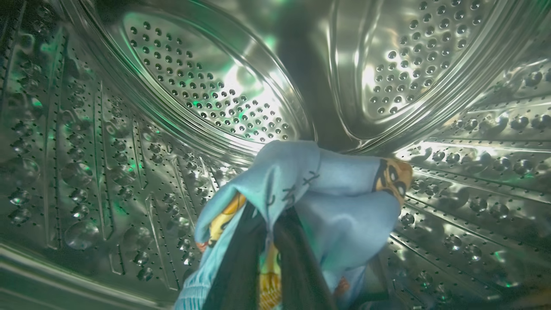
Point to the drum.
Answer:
[207,99]

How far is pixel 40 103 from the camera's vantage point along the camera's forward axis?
17.5 cm

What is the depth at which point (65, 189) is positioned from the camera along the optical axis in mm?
173
